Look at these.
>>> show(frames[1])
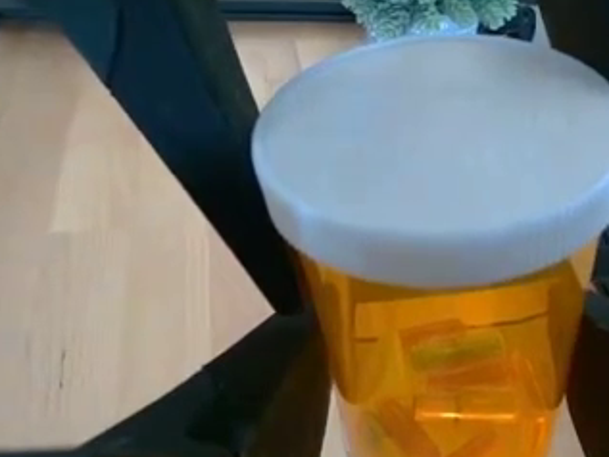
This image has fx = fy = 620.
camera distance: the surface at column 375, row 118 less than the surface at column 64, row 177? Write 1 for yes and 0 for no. 1
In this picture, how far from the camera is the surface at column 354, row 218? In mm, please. 72 millimetres
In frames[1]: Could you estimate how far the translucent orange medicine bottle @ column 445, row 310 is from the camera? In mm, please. 78 millimetres
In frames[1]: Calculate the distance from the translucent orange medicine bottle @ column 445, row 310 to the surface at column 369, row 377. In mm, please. 19 millimetres
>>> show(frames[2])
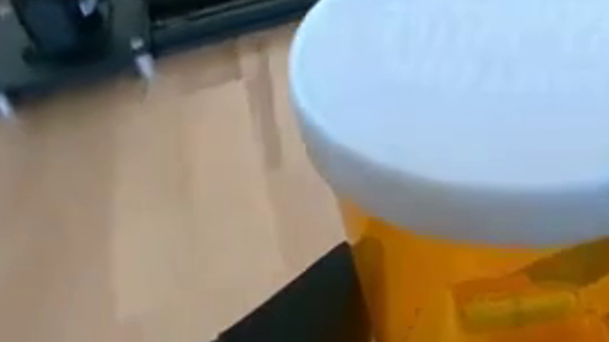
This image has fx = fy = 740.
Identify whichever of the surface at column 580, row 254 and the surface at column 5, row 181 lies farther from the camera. the surface at column 5, row 181
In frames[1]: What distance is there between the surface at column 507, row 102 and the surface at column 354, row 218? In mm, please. 30 millimetres
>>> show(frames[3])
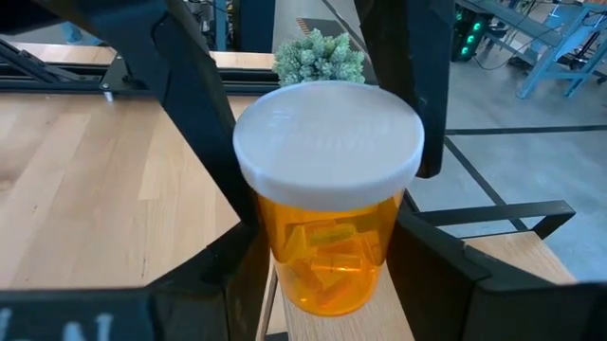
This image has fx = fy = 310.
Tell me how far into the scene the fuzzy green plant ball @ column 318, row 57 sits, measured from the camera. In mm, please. 467 millimetres
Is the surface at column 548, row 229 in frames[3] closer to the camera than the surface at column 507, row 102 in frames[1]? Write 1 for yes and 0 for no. 0
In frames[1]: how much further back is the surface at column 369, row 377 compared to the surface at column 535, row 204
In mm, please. 22 millimetres
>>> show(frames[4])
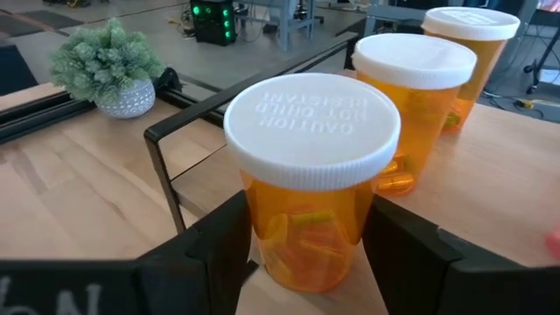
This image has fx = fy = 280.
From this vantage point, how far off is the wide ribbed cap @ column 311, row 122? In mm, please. 75 millimetres
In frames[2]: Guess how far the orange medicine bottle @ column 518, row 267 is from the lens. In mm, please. 71 millimetres
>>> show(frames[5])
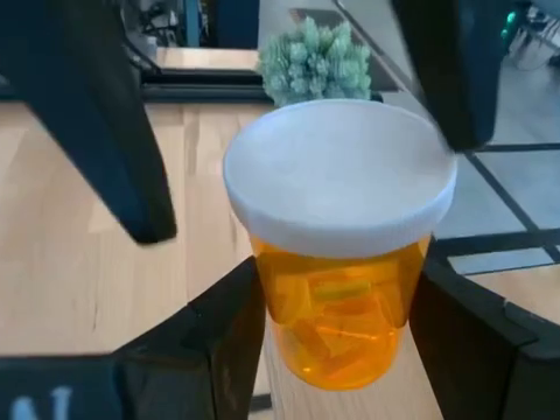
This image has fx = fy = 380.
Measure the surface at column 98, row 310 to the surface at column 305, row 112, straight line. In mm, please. 302 millimetres
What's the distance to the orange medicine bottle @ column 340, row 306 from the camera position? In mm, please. 86 millimetres
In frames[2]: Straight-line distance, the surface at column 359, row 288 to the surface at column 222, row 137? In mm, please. 435 millimetres
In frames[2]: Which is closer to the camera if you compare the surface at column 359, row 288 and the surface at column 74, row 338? the surface at column 359, row 288
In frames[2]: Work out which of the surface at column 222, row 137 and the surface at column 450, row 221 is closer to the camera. the surface at column 450, row 221
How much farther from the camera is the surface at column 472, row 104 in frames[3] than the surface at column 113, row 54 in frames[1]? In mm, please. 2426 millimetres
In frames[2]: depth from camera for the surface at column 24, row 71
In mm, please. 584 millimetres
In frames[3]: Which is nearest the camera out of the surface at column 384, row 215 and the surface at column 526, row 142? the surface at column 384, row 215
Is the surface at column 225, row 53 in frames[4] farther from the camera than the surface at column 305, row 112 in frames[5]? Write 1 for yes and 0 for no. 1
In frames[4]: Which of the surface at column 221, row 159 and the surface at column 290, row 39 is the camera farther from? the surface at column 290, row 39
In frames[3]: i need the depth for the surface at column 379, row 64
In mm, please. 94 millimetres
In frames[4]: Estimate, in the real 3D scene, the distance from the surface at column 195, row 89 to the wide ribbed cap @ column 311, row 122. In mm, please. 2562 millimetres
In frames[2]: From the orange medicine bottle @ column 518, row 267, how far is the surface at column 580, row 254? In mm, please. 6 millimetres
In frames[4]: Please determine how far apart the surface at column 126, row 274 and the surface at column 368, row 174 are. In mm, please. 54 millimetres
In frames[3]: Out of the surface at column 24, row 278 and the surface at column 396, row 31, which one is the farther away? the surface at column 24, row 278
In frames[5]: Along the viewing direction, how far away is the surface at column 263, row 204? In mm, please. 75 millimetres
